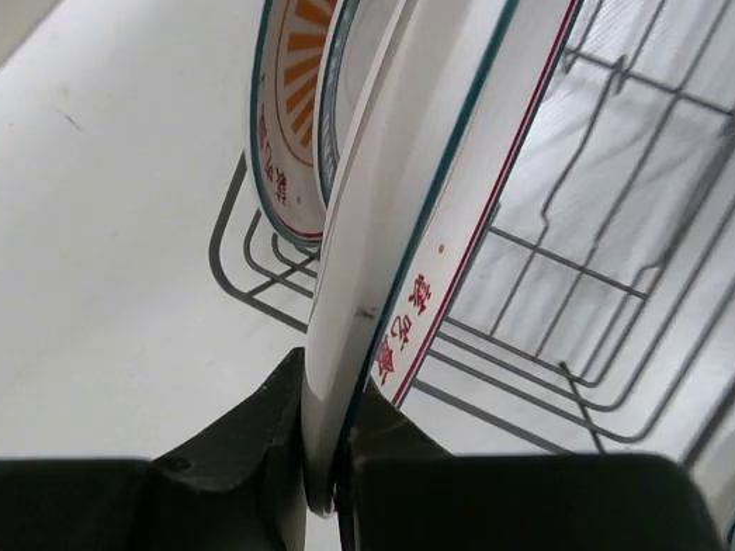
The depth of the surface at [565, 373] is 0.360 metres.
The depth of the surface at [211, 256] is 0.386 metres.
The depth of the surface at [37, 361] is 0.414 metres.
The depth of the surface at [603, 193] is 0.347 metres.
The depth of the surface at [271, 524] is 0.065 metres.
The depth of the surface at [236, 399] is 0.393 metres.
